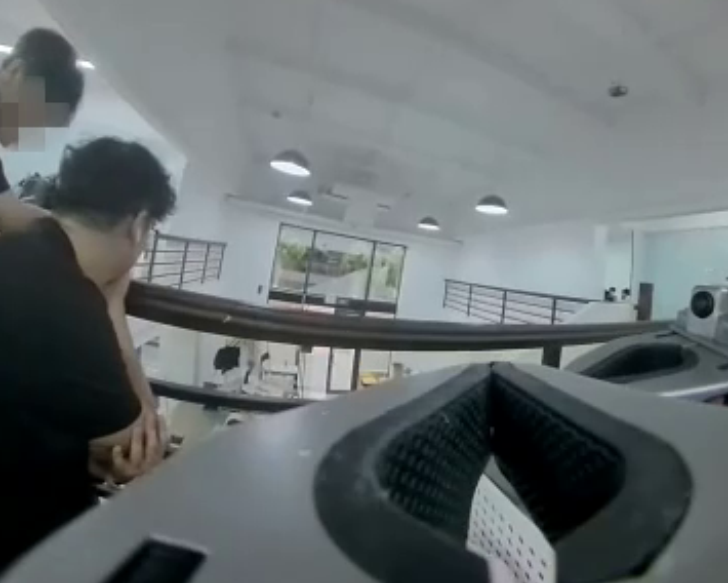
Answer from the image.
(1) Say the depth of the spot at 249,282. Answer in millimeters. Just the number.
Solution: 6757
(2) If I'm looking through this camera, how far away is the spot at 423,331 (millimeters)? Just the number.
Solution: 841
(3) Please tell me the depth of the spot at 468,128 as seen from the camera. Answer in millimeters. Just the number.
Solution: 3890
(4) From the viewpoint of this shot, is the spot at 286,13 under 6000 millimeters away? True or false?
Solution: True
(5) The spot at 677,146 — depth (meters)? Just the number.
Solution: 2.024
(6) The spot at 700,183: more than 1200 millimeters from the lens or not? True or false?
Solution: True
